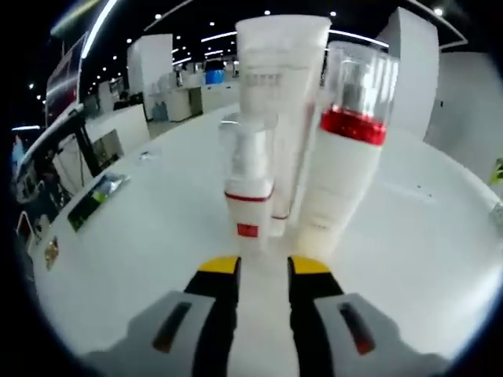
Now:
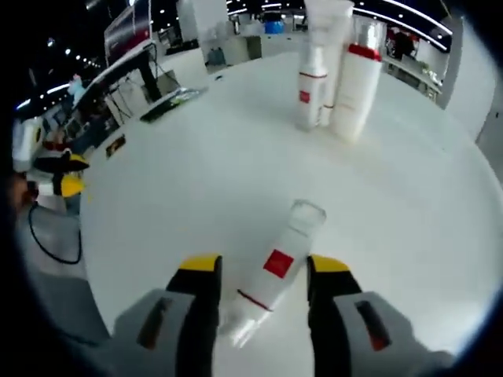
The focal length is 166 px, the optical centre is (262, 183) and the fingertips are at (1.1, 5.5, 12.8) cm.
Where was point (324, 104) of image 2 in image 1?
[275, 216]
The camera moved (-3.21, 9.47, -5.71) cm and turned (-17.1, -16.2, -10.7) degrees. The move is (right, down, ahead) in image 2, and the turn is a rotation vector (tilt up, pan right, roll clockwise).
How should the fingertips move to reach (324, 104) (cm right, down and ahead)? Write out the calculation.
Match in image 1: (275, 216)
Lens distortion: too large to triangulate
Depth ≈ 19.3 cm
Right of the camera ≈ 8.3 cm
Down from the camera ≈ -10.6 cm
From the fingertips = (right, down, depth) − fingertips = (8.3, -10.6, 19.3) − (1.1, 5.5, 12.8) = (7.2, -16.1, 6.5) cm
Between the fingers? no
